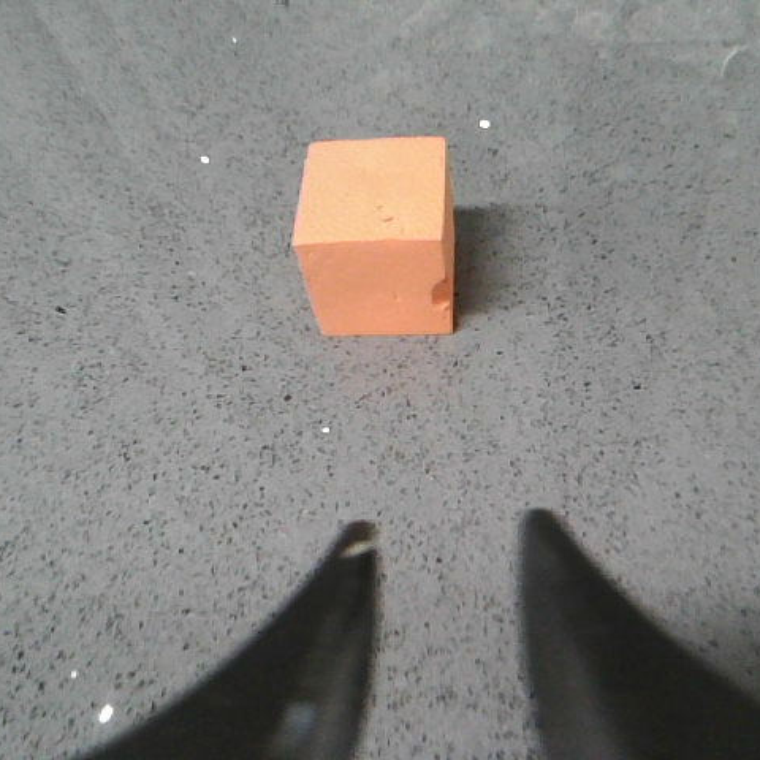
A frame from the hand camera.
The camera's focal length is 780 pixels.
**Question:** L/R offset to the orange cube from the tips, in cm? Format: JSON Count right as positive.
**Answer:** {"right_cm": -3.2}

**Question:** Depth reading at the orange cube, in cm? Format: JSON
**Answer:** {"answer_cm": 30.6}

